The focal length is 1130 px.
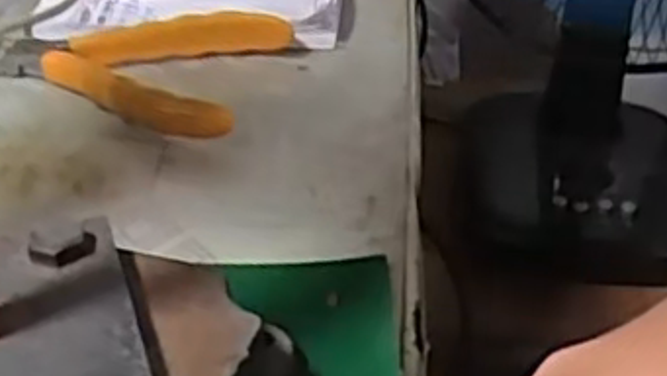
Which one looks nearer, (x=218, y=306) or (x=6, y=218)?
(x=218, y=306)

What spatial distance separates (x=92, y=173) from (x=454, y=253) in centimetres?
47.6

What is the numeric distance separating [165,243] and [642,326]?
175mm

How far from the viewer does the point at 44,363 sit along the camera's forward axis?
0.936ft

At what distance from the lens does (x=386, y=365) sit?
332 millimetres

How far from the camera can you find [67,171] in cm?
43.5

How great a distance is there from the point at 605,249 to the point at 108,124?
1.654ft

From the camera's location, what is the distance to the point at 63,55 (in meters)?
0.482

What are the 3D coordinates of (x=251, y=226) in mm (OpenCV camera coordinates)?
(-30, 14, 407)

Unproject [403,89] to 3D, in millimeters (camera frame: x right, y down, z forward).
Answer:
(30, -42, 477)

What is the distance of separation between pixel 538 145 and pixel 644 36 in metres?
0.194

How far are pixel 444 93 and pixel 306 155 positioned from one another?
2.202 ft

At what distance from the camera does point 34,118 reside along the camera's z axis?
0.465m

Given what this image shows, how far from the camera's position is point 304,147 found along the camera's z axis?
45.1 cm

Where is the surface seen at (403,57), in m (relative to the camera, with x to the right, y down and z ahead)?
(0.031, -0.057, 0.496)

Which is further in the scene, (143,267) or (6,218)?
(6,218)

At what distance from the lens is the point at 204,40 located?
19.71 inches

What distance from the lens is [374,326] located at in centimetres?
34.9

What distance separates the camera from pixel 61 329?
11.60 inches

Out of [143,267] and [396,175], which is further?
[396,175]

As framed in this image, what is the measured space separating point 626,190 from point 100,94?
0.539m
